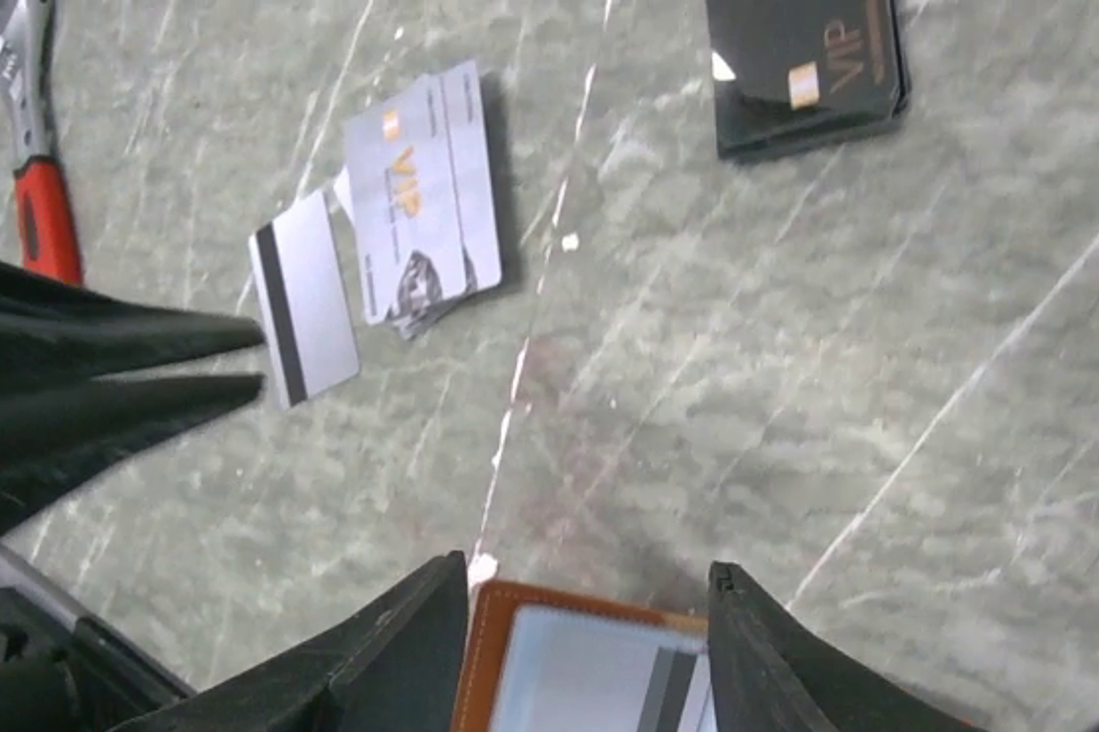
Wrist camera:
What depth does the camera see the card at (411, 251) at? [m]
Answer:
0.331 m
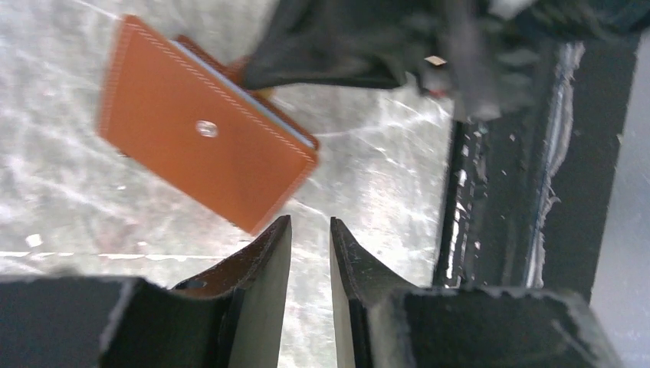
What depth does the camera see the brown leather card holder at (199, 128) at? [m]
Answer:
0.158 m
